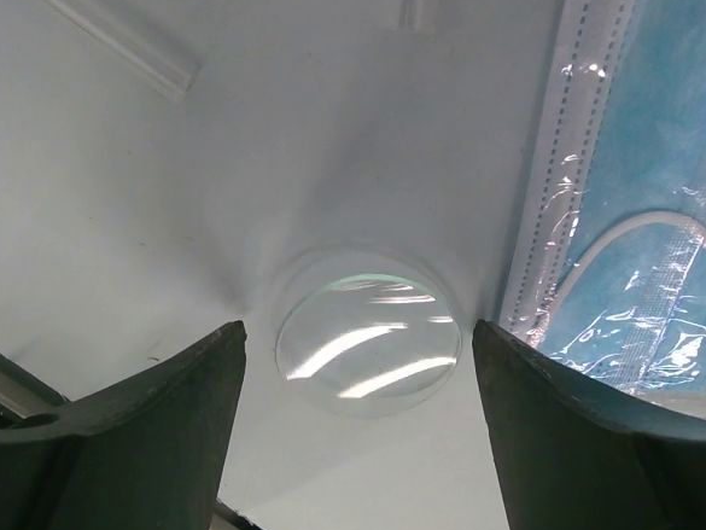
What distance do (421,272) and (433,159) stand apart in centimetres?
3.5

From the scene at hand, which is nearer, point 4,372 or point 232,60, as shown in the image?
point 232,60

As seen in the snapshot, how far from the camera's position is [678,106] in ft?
0.361

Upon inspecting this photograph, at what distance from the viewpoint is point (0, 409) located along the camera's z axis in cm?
19.5

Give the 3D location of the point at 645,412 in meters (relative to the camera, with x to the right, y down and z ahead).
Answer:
(0.049, 0.025, 0.077)

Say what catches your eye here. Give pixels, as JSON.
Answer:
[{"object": "clear round disc", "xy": [369, 344]}]

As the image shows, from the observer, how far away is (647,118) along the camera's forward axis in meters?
0.112

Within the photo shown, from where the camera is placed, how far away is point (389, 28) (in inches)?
4.28

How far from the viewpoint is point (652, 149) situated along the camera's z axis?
11.6cm

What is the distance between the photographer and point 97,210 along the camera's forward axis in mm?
143

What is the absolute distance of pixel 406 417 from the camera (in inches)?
6.91

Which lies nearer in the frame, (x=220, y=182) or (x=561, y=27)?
(x=561, y=27)

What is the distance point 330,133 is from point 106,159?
2.53 inches

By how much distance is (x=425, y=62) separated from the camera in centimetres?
11.2

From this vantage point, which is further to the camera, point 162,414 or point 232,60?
point 232,60

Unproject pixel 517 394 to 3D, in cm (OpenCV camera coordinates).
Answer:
(3.8, 3.0, 10.6)

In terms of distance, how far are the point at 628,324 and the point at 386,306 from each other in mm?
75

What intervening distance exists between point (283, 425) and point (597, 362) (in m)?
0.118
